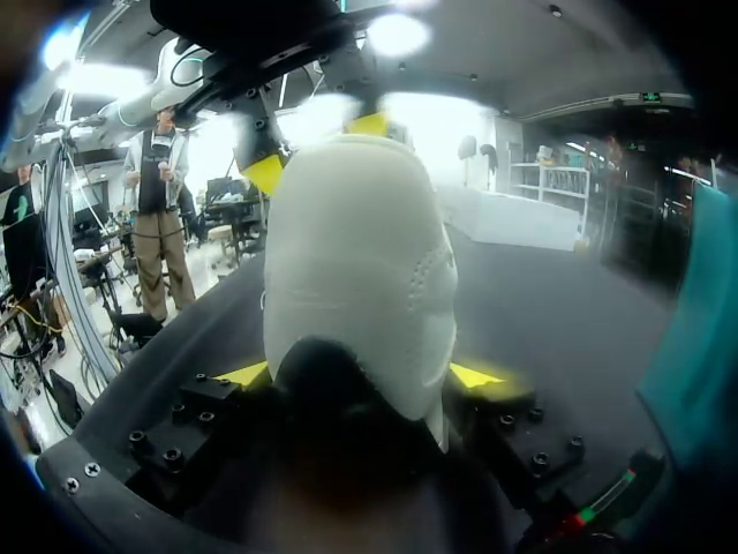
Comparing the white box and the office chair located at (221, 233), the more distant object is the office chair.
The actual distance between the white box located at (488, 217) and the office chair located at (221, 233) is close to 2748 mm.
